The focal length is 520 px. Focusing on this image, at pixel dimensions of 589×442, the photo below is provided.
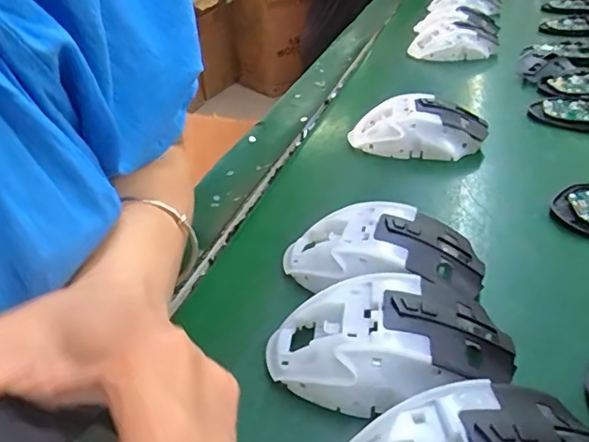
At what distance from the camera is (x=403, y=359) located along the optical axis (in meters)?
0.230

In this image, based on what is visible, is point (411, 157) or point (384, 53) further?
point (384, 53)

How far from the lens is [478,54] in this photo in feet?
2.053

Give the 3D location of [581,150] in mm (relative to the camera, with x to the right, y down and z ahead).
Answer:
(243, -60, 438)

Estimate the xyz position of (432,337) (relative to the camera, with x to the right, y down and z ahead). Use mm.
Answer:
(63, 53, 238)

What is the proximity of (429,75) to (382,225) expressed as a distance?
0.436 meters

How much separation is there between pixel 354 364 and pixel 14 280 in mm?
140

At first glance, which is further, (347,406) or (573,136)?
(573,136)

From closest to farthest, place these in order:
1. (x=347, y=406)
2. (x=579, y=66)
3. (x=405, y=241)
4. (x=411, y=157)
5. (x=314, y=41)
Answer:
(x=347, y=406)
(x=405, y=241)
(x=411, y=157)
(x=579, y=66)
(x=314, y=41)

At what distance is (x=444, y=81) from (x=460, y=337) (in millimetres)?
488

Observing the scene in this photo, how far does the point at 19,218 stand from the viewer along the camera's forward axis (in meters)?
0.179

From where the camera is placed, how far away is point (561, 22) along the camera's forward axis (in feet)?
2.344

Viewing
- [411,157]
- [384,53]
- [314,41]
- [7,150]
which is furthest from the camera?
[314,41]

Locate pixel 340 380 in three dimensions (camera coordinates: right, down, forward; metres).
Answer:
(0.021, 0.071, 0.234)

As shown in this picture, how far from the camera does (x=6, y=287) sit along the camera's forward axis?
17.9cm

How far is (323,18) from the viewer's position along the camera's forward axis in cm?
125.6

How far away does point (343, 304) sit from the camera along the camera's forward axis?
10.22 inches

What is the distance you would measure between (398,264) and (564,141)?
0.268 m

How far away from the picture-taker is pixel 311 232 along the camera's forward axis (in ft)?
1.099

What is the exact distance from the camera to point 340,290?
268 mm

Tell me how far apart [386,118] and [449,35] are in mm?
257

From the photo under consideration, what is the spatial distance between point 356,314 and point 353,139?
0.239 metres

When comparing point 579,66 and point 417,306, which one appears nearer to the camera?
point 417,306
